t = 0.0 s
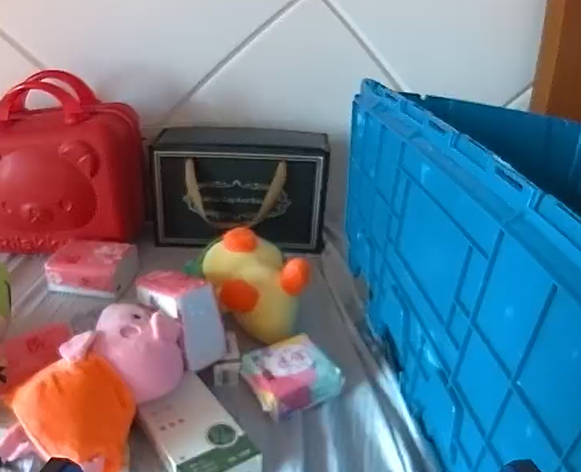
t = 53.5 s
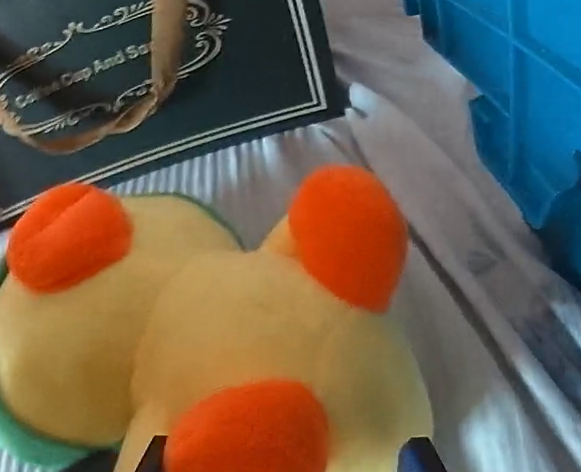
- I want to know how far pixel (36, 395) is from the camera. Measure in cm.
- 13.0 centimeters
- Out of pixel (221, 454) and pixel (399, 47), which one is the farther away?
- Pixel (399, 47)
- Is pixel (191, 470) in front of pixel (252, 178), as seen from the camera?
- Yes
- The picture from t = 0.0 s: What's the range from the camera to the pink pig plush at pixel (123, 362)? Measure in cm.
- 41.4 centimeters
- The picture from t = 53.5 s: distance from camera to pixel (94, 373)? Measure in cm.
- 13.2 centimeters
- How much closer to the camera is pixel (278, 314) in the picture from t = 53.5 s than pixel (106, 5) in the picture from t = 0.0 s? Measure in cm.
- 59.4 centimeters
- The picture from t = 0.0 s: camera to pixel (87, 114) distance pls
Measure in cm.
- 65.2 centimeters
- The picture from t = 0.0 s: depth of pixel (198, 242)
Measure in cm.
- 77.8 centimeters
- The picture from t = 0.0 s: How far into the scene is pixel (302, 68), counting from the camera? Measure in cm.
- 82.2 centimeters
